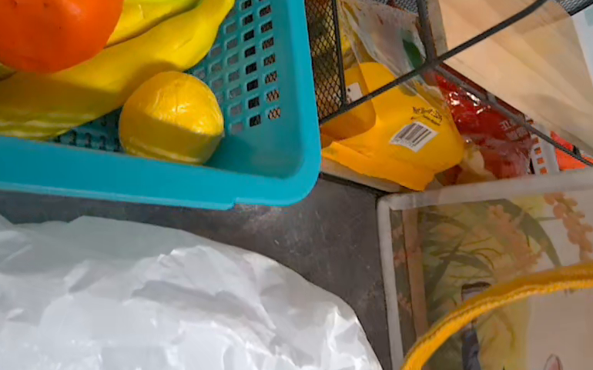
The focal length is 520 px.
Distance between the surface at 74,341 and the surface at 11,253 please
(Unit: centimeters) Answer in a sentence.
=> Going straight from the surface at 74,341 to the surface at 11,253 covers 4.1 cm.
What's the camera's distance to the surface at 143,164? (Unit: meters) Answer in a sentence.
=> The camera sees the surface at 143,164 at a depth of 0.205 m.
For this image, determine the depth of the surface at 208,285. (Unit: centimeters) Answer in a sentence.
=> The z-distance from the camera to the surface at 208,285 is 25.2 cm.
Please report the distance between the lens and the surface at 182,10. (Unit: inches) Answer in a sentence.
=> The camera sees the surface at 182,10 at a depth of 11.6 in.
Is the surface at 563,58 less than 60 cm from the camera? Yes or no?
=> Yes.
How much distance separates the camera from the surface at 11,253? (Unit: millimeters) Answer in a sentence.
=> From the lens, the surface at 11,253 is about 204 mm away.
